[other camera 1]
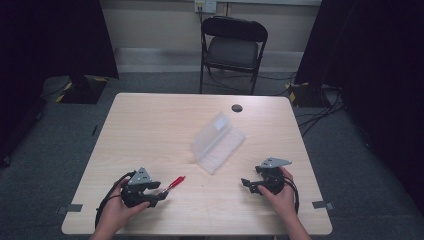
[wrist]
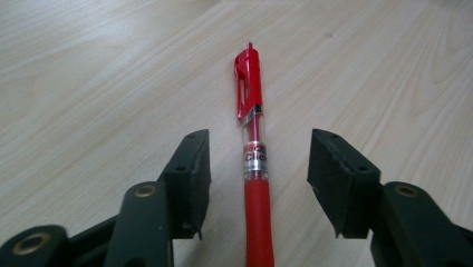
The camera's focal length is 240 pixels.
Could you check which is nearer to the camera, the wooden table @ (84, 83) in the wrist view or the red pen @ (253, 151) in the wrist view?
The red pen
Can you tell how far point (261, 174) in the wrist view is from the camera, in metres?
Approx. 0.118 m
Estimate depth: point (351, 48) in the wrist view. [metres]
Approx. 0.182 m
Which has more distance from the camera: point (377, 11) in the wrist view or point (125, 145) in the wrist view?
Point (377, 11) in the wrist view
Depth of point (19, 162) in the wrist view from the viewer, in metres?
Approx. 0.118 m
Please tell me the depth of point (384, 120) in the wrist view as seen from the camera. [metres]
Approx. 0.153 m
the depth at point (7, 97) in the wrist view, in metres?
Approx. 0.135 m
